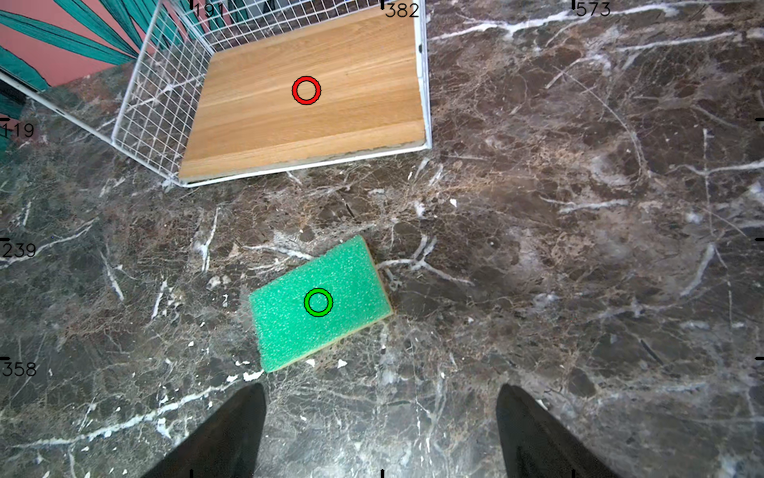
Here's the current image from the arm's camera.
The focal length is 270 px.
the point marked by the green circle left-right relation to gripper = left
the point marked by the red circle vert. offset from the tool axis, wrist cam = 99 mm up
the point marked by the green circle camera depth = 228 mm
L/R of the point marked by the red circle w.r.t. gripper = left
